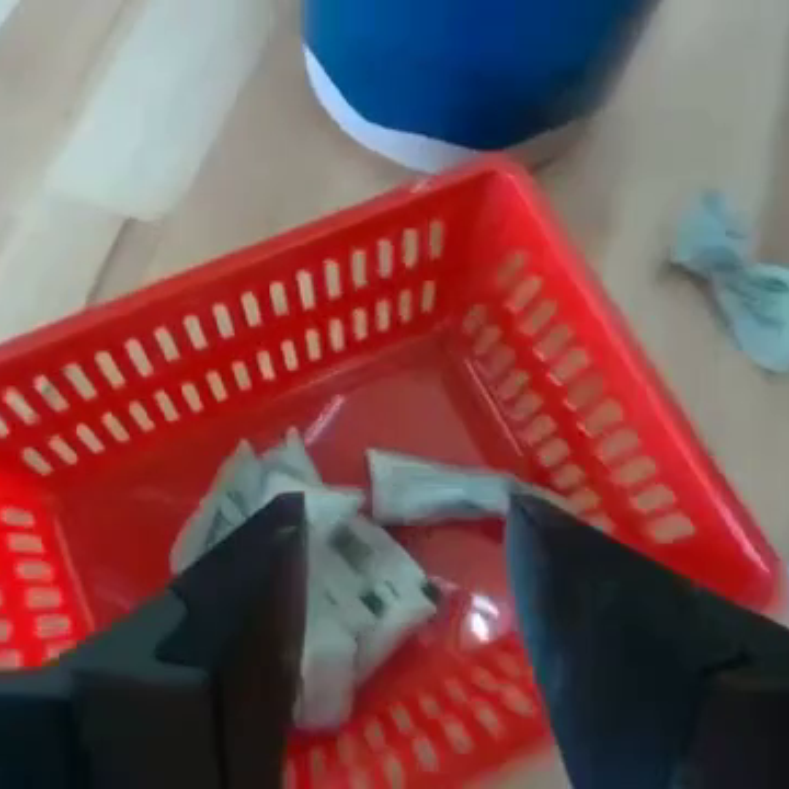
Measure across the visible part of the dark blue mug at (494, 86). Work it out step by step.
Real span ≈ 8.7 cm
Opposite edges: (312, 86), (605, 86)
Apparent span = 605 − 312 = 293 px
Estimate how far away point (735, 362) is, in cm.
21.1
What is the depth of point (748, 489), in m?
0.198
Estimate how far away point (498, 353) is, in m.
0.191
